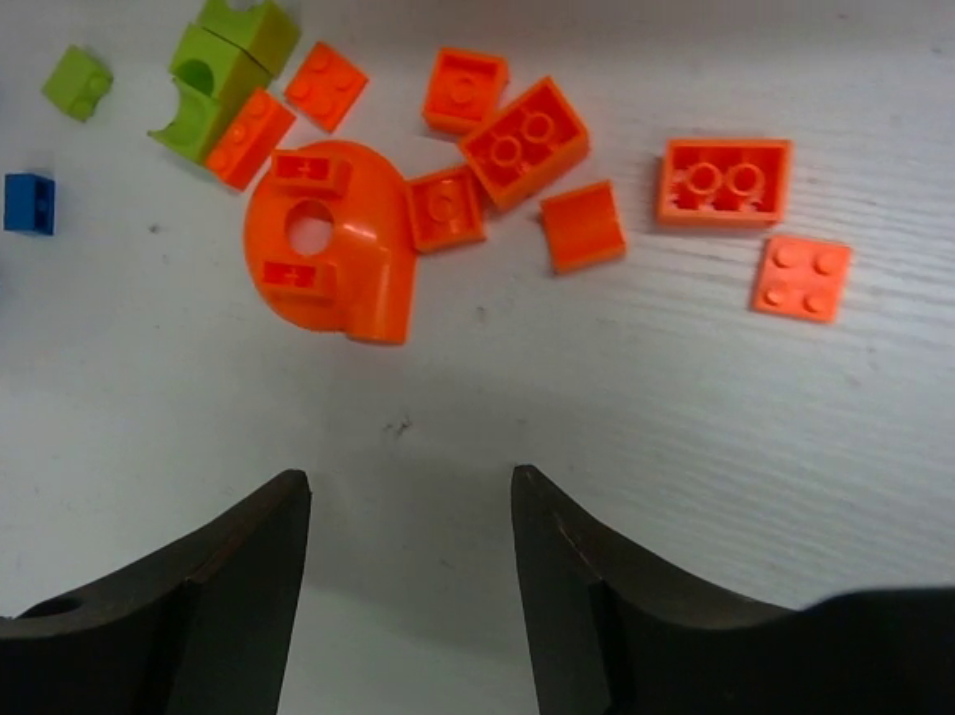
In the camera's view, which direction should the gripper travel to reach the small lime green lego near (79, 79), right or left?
Left
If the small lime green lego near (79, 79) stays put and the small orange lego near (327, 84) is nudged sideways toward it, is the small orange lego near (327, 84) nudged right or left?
Left
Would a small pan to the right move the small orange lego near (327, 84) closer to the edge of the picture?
Yes
